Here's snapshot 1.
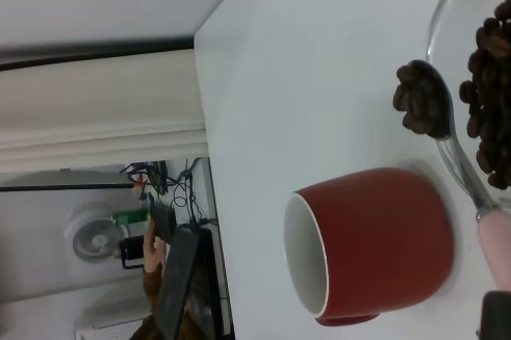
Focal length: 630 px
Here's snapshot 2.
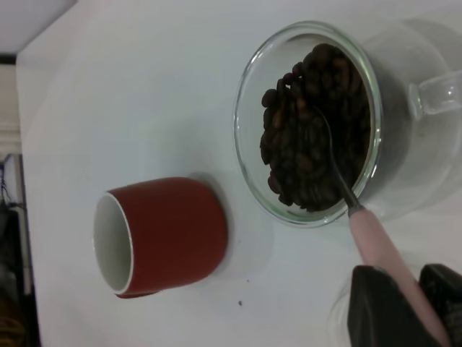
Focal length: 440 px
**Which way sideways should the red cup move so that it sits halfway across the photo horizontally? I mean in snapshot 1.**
Left.

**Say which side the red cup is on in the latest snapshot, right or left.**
Left.

